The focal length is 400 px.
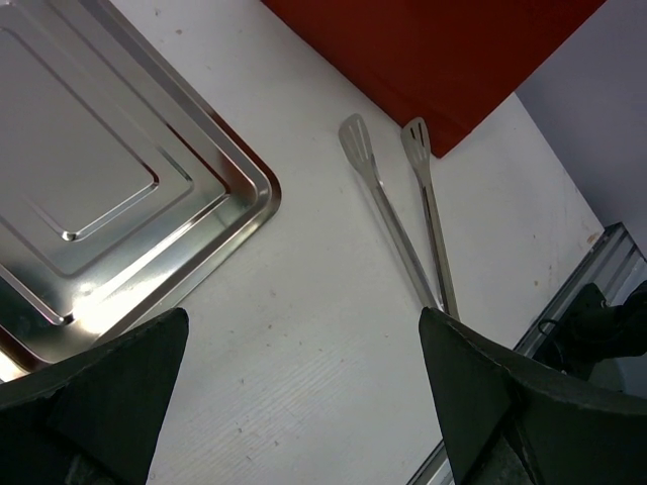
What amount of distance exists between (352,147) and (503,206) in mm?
256

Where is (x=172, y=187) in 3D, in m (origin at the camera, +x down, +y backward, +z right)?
(-0.051, -0.342, -0.137)

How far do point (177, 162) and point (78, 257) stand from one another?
115 millimetres

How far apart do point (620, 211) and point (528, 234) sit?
275 millimetres

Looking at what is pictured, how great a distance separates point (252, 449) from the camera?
304 millimetres

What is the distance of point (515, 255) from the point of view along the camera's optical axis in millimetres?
543

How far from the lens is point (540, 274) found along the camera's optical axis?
1.824 ft

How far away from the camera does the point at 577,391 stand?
7.9 centimetres

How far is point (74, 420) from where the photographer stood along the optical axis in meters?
0.077

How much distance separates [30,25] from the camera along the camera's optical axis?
12.88 inches

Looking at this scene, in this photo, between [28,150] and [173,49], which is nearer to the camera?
[28,150]

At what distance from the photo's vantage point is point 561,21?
1.120 feet

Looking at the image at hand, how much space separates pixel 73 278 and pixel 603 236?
30.83 inches

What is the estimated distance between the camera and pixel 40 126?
1.006 feet

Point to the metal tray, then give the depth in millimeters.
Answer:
(121, 202), 318 millimeters

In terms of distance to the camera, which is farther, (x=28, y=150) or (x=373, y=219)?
(x=373, y=219)

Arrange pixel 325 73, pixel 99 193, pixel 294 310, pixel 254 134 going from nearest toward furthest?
pixel 99 193
pixel 294 310
pixel 254 134
pixel 325 73

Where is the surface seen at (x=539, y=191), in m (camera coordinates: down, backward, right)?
(-0.087, -0.626, 0.335)
